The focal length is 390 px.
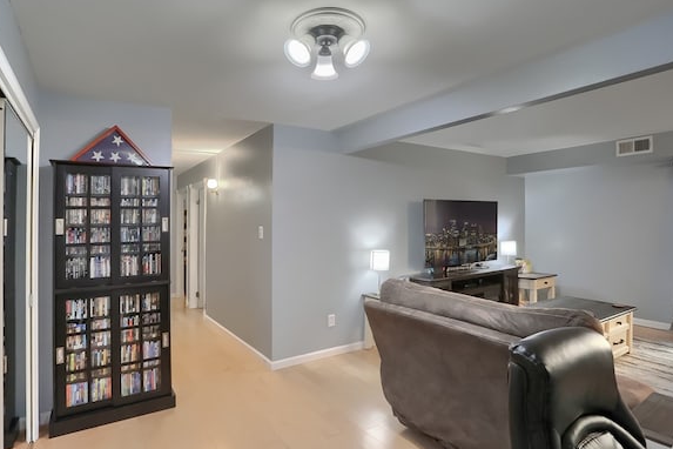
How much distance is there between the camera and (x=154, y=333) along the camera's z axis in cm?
288

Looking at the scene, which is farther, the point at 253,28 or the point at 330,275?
the point at 330,275

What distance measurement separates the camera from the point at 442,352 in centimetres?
207

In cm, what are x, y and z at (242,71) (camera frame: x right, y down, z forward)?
(-58, -94, 236)

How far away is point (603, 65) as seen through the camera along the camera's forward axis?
2.04 meters

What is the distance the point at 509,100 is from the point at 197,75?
1.96 metres

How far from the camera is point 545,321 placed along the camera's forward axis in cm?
178

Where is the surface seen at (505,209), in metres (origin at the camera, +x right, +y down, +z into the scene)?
(2.54, -0.22, 5.97)

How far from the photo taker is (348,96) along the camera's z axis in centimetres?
285

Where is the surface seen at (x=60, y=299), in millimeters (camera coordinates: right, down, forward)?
(-1836, 496, 2517)

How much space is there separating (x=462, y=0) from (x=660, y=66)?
3.37 ft

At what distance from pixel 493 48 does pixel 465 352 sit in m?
1.60

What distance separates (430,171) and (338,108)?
2149 mm

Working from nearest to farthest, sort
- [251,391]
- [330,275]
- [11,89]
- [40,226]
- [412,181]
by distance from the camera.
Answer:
[11,89], [40,226], [251,391], [330,275], [412,181]

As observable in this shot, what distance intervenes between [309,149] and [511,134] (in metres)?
2.28

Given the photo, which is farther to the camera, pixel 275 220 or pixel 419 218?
pixel 419 218

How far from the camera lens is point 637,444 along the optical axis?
110cm

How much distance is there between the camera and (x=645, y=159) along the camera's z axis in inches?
181

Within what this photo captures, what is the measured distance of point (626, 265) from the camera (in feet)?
17.4

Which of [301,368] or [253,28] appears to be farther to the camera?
[301,368]

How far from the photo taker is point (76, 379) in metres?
2.58

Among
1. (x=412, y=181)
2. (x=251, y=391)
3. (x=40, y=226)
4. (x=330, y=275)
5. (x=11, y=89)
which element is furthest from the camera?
(x=412, y=181)

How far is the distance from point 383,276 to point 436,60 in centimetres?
266
